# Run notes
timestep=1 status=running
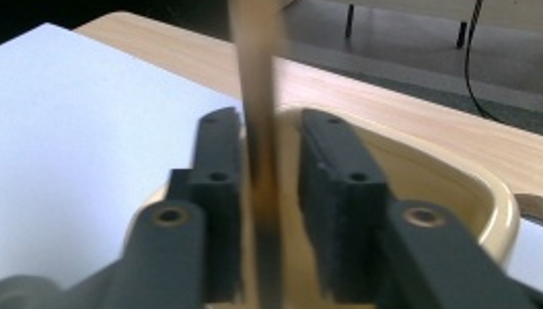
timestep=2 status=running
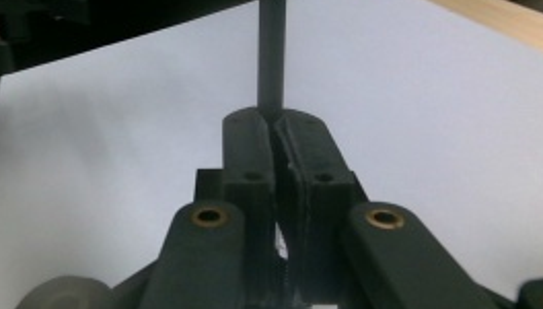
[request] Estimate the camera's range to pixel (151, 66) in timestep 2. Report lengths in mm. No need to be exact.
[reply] 484 mm
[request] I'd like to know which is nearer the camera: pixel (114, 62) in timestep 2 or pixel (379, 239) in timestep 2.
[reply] Pixel (379, 239) in timestep 2
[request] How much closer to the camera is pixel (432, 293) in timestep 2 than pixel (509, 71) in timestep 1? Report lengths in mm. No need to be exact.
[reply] 1416 mm
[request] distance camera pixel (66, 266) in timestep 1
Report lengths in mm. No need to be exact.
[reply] 244 mm
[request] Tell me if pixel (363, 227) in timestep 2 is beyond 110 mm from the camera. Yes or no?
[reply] No
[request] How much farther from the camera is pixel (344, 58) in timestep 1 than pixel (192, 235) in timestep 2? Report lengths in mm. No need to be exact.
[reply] 1590 mm
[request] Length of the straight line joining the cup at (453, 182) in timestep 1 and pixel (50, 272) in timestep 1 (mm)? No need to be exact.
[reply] 215 mm
